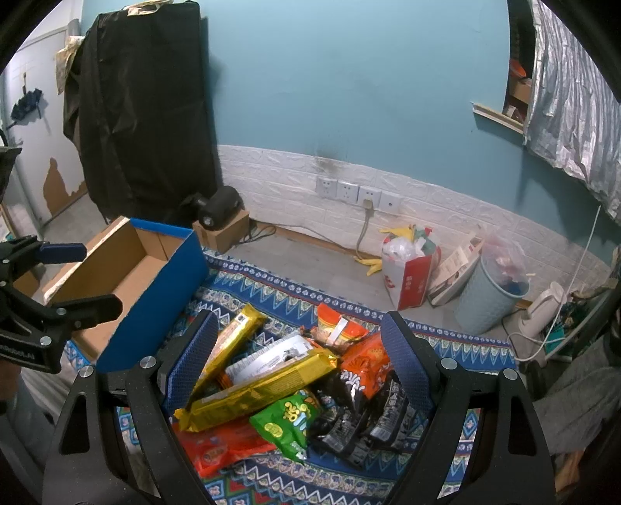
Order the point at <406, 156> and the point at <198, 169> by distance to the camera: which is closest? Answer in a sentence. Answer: Between the point at <406, 156> and the point at <198, 169>, the one closer to the camera is the point at <406, 156>.
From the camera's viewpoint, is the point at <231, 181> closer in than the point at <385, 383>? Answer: no
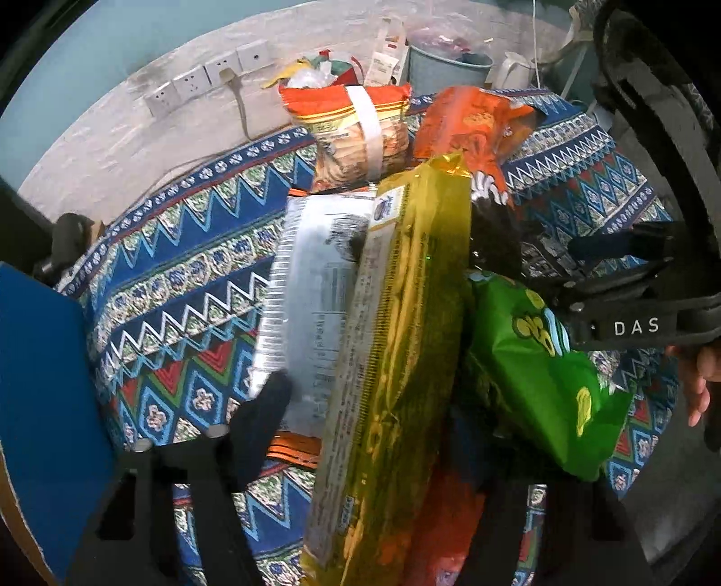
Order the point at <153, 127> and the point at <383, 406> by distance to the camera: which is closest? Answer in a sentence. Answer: Between the point at <153, 127> and the point at <383, 406>, the one closer to the camera is the point at <383, 406>.
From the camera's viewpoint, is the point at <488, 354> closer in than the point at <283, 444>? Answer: yes
